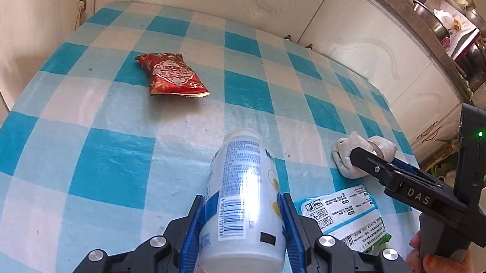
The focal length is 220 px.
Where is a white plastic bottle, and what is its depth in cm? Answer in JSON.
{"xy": [241, 237], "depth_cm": 8.0}
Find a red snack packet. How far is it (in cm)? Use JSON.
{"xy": [172, 75], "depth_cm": 17.9}
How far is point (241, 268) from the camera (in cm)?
8.2
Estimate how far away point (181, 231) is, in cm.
8.4
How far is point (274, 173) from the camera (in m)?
0.121
